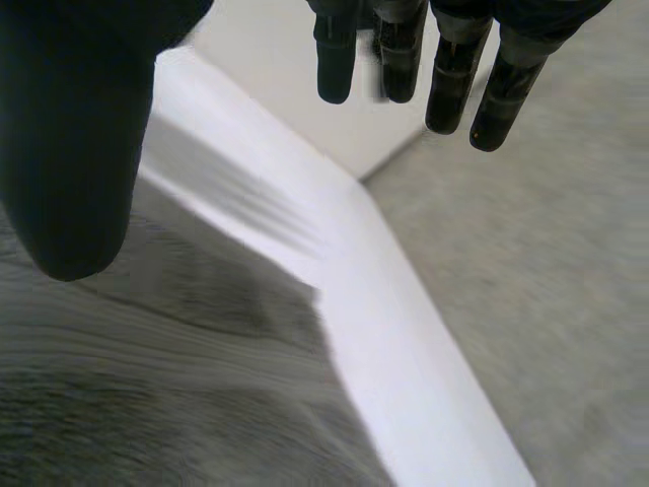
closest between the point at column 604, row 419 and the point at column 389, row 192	the point at column 604, row 419
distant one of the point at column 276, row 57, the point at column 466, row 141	the point at column 466, row 141
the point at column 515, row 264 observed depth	65.0 cm
